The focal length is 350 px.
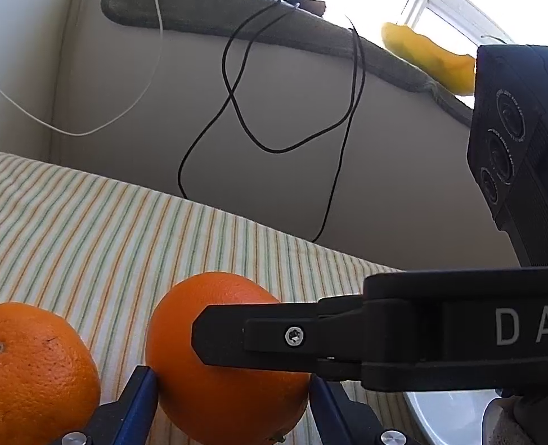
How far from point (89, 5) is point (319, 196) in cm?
41.0

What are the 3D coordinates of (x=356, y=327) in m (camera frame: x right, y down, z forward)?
(0.017, 0.020, 0.065)

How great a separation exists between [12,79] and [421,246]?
62.9cm

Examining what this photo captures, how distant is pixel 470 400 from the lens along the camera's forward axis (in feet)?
0.73

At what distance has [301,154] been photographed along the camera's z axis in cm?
46.2

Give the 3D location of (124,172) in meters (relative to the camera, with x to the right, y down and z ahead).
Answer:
(-0.207, -0.076, 0.451)

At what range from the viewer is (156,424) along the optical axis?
0.429ft

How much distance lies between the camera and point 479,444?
0.19 meters

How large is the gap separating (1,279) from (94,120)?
1.046 feet

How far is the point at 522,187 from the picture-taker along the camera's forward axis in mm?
76

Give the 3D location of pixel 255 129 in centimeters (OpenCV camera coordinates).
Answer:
(-2.1, -12.0, 43.5)

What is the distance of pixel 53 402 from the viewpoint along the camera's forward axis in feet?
0.27

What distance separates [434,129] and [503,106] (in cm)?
41.0

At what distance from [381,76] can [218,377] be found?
1.373 ft

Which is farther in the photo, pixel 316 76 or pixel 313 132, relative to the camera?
pixel 313 132

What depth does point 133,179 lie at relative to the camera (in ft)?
1.51

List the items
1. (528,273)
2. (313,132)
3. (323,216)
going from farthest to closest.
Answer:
(323,216) > (313,132) > (528,273)

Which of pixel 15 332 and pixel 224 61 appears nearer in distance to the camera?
pixel 15 332

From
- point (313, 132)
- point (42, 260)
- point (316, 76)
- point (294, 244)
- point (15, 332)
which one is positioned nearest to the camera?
point (15, 332)

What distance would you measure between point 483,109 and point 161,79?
0.39 metres

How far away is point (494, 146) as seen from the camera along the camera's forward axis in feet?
0.28

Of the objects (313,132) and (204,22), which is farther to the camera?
(313,132)

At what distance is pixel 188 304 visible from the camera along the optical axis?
0.11 meters
